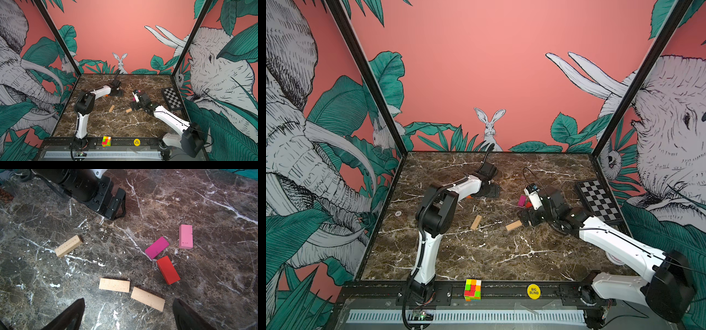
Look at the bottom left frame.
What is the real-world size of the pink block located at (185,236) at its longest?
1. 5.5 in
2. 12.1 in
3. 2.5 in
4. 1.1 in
3.
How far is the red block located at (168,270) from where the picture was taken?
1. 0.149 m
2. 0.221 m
2.
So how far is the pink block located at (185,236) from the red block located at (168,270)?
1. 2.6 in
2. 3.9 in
2.
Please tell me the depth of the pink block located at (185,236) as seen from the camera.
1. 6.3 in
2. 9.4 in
2.
